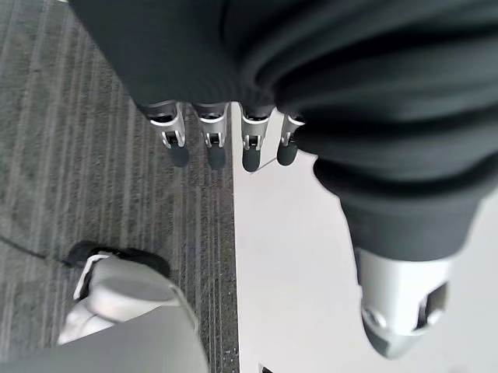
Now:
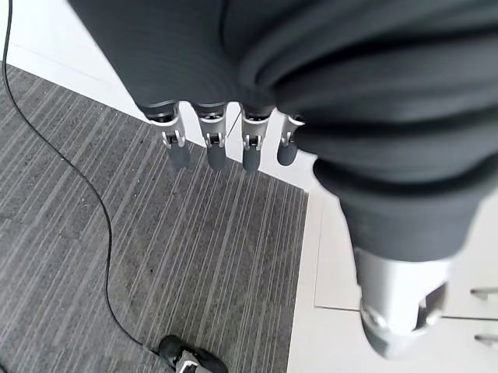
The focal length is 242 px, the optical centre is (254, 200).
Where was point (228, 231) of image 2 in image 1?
[131, 115]
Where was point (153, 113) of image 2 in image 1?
on the gripper
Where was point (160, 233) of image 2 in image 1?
[28, 125]
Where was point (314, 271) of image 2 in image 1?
hidden
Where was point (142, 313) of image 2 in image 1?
[33, 226]
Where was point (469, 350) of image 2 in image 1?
hidden
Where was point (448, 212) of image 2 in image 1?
on the gripper
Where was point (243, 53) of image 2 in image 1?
on the gripper
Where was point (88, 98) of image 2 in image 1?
out of view
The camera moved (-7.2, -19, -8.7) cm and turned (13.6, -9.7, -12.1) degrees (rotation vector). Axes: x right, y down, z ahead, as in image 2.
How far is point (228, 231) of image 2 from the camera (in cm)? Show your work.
Match in image 1: (131, 115)
Lens distortion: small
Corrected for the turn = (131, 115) rotated by (-13.6, 9.7, 12.1) degrees = (196, 162)
Shift in y = 162 − 231 = -69 px
Pixels from centre = 162 − 200 = -38 px
Depth = (focal length × move down − pixels from centre × move ahead) / shift = (242 × (-19) − (-38) × (-8.7)) / (-69) = (-4598 − 330.6) / (-69) = -4928.6 / (-69) = 71.4 cm
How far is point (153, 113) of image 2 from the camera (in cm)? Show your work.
Match in image 1: it moves with the camera, so can't triangulate
Depth ≈ 11.0 cm
